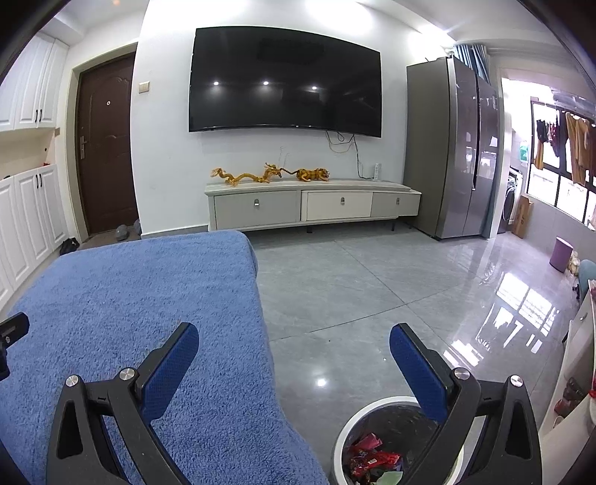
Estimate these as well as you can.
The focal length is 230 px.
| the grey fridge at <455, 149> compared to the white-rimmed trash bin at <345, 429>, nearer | The white-rimmed trash bin |
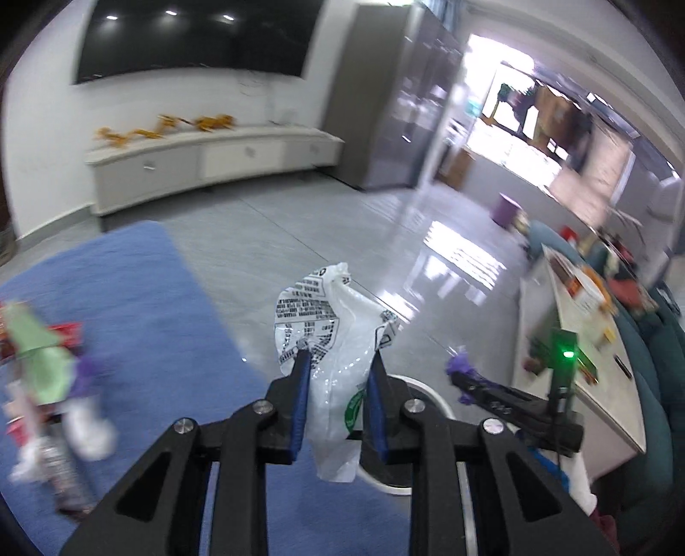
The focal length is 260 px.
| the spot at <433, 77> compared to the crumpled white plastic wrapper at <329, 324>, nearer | The crumpled white plastic wrapper at <329, 324> |
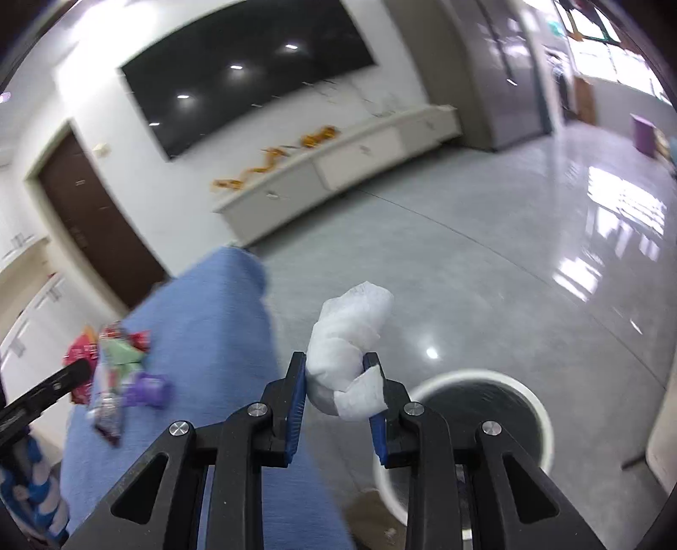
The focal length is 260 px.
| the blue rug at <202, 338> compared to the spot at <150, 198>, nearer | The blue rug at <202, 338> |
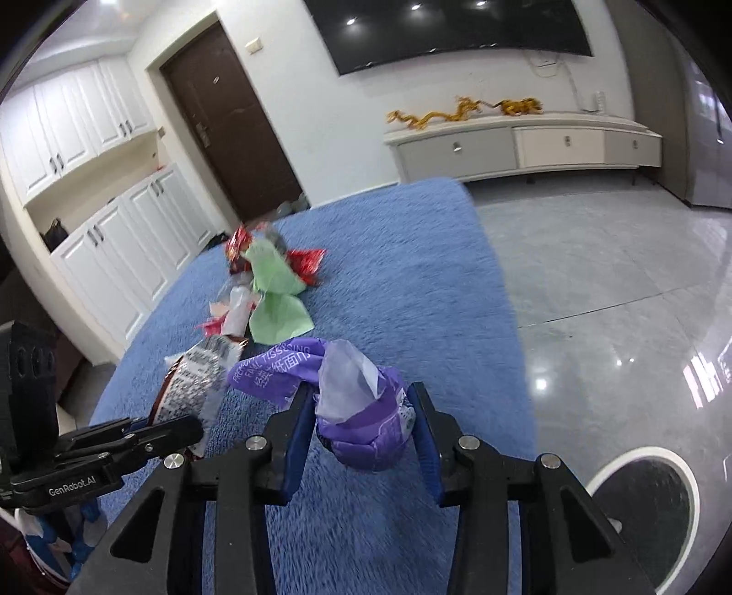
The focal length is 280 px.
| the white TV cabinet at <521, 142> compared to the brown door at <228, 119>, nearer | The white TV cabinet |
